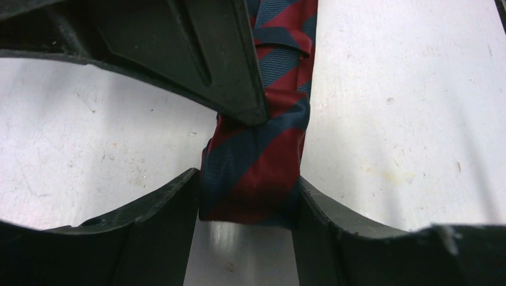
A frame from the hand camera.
**Question:** What is the Euclidean distance from the gripper fingertips to the fabric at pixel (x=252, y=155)? Round it.
**Answer:** 4 centimeters.

